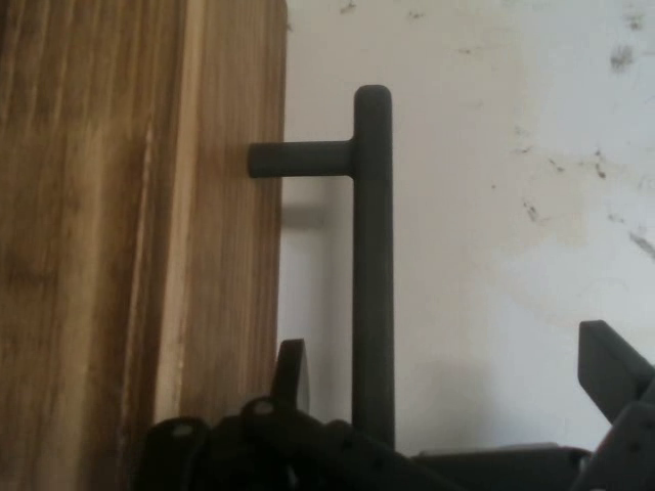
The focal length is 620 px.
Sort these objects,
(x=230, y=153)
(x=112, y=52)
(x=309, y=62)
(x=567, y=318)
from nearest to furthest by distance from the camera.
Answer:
(x=112, y=52) → (x=230, y=153) → (x=567, y=318) → (x=309, y=62)

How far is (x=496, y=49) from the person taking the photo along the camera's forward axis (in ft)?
0.989

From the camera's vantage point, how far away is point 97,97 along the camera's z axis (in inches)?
6.82

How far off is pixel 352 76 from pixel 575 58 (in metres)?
0.106

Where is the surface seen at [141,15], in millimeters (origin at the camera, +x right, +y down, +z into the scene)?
(-53, -66, 179)

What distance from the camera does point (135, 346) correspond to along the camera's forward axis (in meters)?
0.159

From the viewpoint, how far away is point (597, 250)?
27.3 centimetres

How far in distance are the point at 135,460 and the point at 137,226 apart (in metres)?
0.059

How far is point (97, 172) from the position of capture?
0.551ft

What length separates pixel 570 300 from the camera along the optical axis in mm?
270

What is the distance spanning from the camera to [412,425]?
0.879ft

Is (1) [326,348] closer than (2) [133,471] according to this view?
No

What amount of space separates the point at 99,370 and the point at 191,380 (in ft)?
0.094

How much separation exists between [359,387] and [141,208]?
0.303 ft

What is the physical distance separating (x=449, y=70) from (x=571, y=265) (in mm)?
110

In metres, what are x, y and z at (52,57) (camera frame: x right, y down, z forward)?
(-0.079, -0.054, 0.178)

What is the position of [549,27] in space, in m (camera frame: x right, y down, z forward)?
(0.106, -0.105, 0.300)

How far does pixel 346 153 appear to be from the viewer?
0.232m

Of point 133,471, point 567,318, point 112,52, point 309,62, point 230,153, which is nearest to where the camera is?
point 133,471

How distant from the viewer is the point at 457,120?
0.296m

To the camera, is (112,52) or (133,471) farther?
(112,52)

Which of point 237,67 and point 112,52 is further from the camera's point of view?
point 237,67

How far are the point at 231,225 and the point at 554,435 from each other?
0.159m
